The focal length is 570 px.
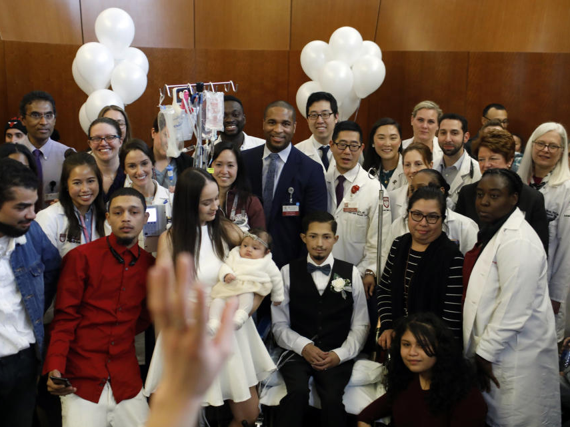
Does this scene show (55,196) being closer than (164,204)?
No

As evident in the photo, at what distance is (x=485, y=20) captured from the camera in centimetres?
594

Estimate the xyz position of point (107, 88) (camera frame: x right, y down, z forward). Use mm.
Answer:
(-1663, -1164, 5307)

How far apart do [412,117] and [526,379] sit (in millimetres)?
2535

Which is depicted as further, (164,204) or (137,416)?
(164,204)

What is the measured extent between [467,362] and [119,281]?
1685 mm

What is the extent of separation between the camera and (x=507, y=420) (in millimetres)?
2638

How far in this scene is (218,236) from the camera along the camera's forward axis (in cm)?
293

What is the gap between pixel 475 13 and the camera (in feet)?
19.6

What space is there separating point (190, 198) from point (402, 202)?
4.97ft

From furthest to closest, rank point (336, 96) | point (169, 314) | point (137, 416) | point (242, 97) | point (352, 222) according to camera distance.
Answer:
point (242, 97) > point (336, 96) > point (352, 222) > point (137, 416) > point (169, 314)

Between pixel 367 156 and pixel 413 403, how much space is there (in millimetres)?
2151

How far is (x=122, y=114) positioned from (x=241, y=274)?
72.2 inches

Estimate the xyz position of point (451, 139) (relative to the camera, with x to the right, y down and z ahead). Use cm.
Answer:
(119, -53, 409)

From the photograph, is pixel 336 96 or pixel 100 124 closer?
pixel 100 124

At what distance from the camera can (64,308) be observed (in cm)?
265

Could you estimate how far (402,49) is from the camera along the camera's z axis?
6.39 m

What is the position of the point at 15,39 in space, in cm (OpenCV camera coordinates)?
(-281, -181, 589)

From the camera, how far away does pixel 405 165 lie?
3.73 m

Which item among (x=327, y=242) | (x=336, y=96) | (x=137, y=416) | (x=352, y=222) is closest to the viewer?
(x=137, y=416)

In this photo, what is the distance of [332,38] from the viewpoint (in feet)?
17.7

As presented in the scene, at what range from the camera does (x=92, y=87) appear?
5.03m

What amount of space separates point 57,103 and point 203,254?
13.4ft
